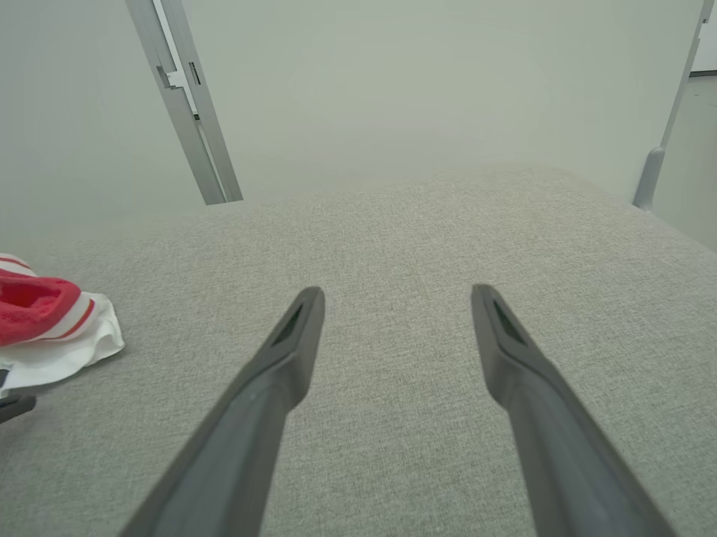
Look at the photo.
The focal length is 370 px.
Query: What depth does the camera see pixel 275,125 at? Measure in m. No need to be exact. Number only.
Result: 0.71
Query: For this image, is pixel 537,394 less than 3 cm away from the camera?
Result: no
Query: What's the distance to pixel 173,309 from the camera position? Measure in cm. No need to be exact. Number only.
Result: 29
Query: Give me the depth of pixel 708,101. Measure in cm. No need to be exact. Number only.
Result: 263
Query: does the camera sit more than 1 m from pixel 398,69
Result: no
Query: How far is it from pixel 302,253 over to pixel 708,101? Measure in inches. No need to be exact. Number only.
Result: 151
